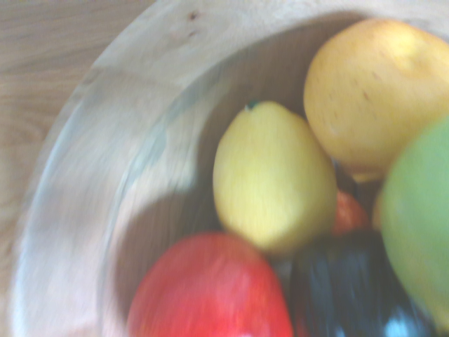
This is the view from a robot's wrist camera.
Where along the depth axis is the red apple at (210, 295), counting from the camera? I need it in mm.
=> 183mm.
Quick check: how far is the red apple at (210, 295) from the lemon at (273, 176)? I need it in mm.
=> 63mm.
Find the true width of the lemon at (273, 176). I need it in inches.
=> 2.5in.
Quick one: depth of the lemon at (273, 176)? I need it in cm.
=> 20.6cm.
